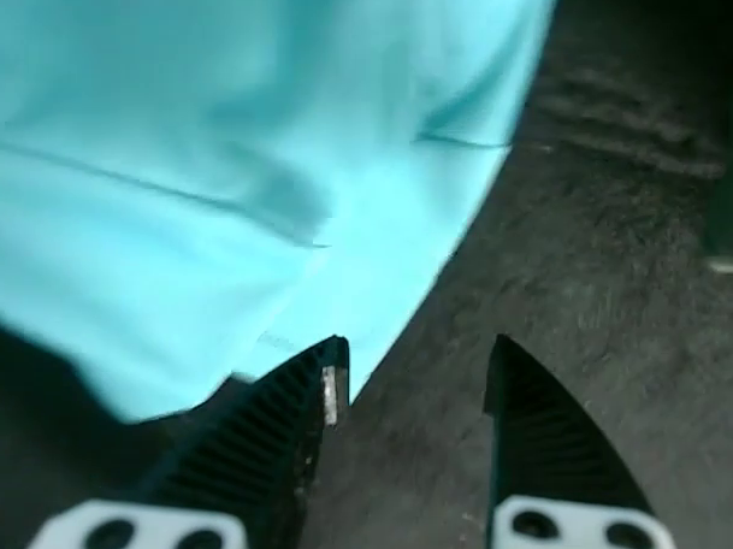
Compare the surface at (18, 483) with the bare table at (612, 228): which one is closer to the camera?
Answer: Closer: the bare table at (612, 228)
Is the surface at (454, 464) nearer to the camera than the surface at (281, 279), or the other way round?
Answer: The surface at (281, 279) is closer to the camera.
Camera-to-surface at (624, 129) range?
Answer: I'd say 140 mm.
